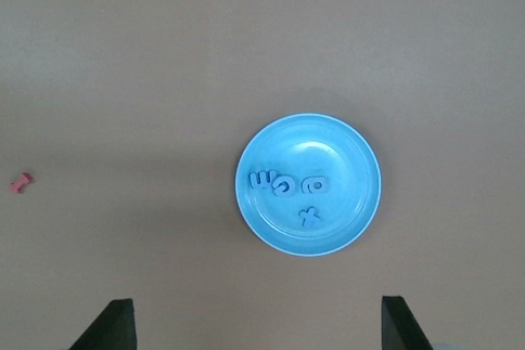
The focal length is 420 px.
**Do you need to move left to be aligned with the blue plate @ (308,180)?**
No

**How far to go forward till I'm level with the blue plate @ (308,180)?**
The blue plate @ (308,180): 42.4 centimetres.

